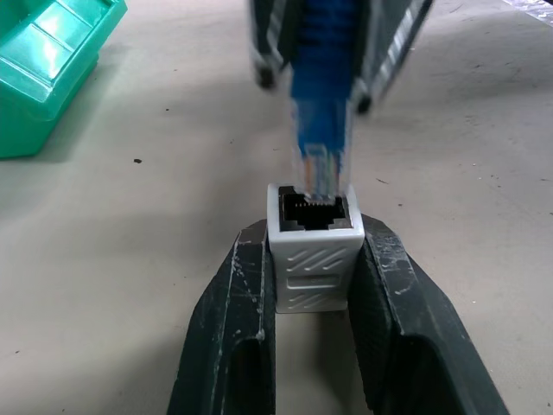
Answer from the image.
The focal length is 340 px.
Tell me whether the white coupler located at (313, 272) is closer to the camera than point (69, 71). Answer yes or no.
Yes
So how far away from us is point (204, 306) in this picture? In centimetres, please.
Its depth is about 6.4 centimetres.
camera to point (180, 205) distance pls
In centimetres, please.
Point (180, 205) sits about 11.8 centimetres away.
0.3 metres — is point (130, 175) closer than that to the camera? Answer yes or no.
Yes
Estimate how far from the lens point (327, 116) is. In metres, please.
The camera is 0.065 metres from point (327, 116).
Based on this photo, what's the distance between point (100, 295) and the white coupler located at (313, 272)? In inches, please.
Best guess: 2.5 inches.
